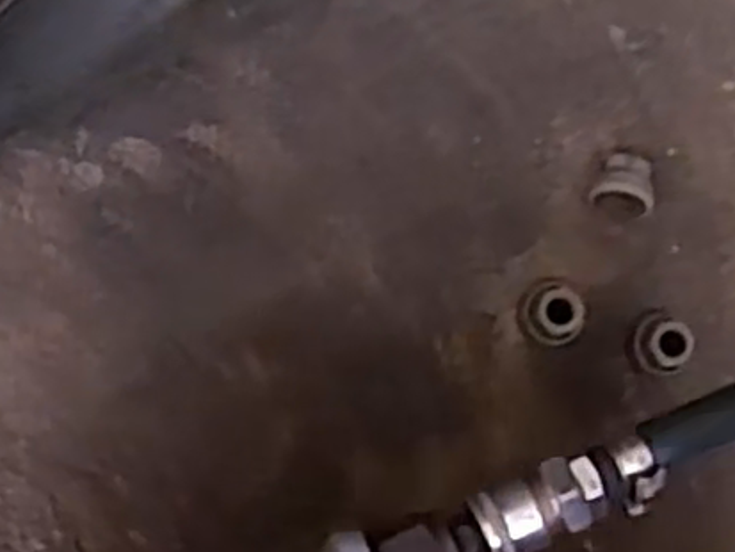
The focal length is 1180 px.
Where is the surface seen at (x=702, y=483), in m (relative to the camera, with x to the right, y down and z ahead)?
(0.169, 0.105, 0.593)

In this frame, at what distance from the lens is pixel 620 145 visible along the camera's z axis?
59.9 centimetres

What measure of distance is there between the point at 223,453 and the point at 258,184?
5.16 inches

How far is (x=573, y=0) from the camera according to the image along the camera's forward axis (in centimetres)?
60.1

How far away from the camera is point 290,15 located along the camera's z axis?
588 mm

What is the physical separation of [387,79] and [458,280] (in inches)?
4.20

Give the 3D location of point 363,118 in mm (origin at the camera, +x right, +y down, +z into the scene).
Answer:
(-2, -78, 587)

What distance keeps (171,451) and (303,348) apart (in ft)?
0.261

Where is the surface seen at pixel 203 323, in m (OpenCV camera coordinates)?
(-0.079, 0.023, 0.569)

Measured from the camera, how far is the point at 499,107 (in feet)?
1.940

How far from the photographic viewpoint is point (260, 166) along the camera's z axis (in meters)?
0.578

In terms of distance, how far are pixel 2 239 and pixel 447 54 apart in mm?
235

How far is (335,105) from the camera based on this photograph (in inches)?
23.10

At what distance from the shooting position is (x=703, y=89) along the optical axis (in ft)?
1.975

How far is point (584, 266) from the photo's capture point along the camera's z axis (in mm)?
591

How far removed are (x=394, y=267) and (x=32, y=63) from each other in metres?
0.217

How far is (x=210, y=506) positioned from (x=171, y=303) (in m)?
0.099

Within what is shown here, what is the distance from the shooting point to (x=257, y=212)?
0.575 meters
